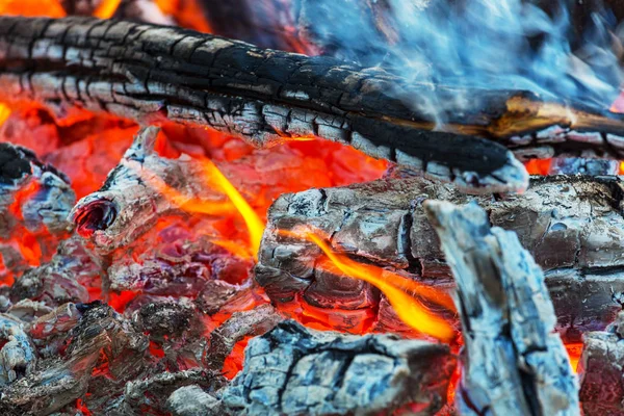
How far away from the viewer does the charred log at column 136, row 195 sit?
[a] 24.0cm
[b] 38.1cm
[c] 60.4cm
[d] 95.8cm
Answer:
[c] 60.4cm
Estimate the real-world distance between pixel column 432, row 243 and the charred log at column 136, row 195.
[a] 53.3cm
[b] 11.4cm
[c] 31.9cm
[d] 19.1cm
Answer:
[d] 19.1cm
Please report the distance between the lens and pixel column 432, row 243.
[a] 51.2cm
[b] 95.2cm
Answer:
[a] 51.2cm
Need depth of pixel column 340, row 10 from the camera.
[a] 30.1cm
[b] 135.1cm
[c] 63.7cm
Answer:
[c] 63.7cm
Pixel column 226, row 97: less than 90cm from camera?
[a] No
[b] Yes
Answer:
[b] Yes
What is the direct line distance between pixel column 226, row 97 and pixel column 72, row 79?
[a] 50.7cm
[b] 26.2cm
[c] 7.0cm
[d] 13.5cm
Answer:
[d] 13.5cm
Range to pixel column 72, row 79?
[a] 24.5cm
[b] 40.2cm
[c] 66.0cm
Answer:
[c] 66.0cm
